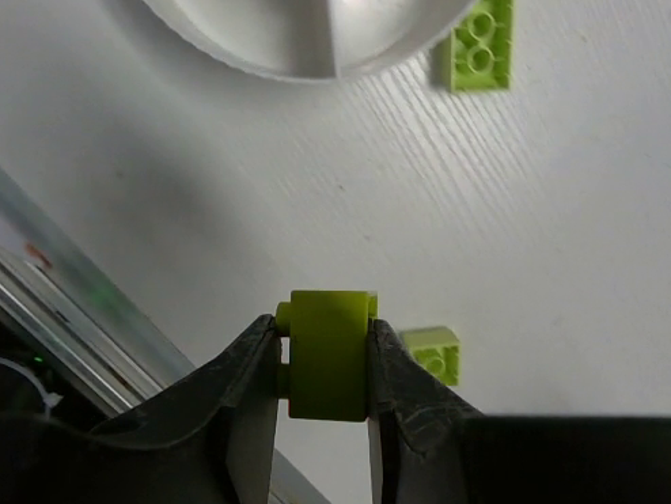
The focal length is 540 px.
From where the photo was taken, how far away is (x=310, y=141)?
0.295 m

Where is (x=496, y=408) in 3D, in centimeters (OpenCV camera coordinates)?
(11.2, 10.9, 36.6)

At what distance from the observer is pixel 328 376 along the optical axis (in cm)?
13.3

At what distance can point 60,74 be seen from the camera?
0.272m

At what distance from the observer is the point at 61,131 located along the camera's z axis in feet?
0.919

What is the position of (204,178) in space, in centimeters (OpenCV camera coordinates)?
(-7.2, -4.0, 29.6)

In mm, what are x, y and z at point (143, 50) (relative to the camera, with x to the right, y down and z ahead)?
(-97, -101, 272)

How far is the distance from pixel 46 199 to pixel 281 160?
0.423 ft

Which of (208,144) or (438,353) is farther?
(438,353)

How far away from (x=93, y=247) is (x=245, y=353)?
224 millimetres

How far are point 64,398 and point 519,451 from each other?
34.4cm

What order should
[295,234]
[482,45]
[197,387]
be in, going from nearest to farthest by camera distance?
[197,387] < [482,45] < [295,234]

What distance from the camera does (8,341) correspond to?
0.304 m

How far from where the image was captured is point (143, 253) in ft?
1.002

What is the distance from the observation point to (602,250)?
13.21 inches

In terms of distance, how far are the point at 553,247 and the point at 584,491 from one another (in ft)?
1.067

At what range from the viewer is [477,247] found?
0.326 m

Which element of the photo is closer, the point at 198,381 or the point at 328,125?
the point at 198,381

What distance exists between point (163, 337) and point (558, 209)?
254 millimetres

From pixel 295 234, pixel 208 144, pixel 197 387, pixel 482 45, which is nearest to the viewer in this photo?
pixel 197 387

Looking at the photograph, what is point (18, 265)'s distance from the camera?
1.021ft

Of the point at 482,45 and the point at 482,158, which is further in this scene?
the point at 482,158

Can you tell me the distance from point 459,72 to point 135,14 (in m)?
0.166
